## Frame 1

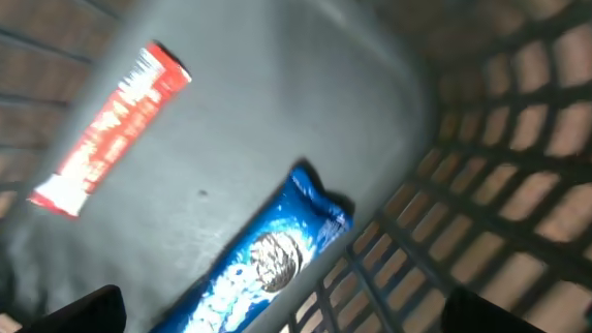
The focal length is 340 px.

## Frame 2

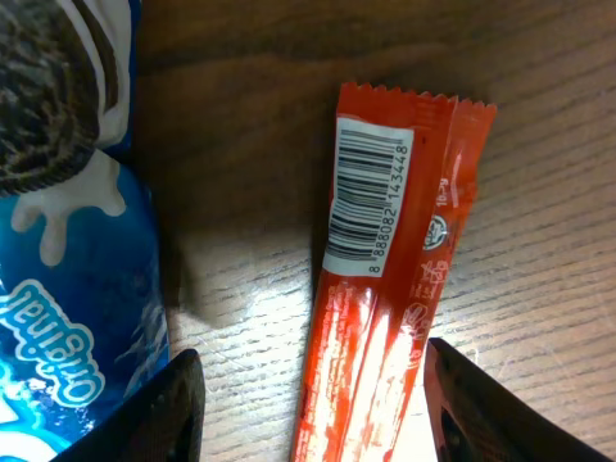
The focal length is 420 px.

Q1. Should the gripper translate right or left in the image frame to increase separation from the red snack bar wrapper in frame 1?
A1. Right.

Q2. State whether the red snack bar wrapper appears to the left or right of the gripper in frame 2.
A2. Right.

